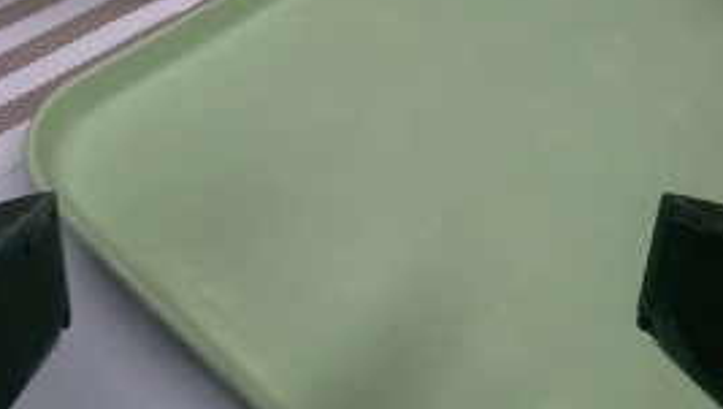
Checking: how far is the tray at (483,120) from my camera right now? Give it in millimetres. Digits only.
224
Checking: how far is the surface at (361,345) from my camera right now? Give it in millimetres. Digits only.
163
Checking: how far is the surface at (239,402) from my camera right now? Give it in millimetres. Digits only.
149
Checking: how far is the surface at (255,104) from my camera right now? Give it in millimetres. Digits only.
205
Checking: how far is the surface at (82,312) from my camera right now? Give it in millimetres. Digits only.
153
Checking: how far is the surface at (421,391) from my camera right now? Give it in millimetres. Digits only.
159
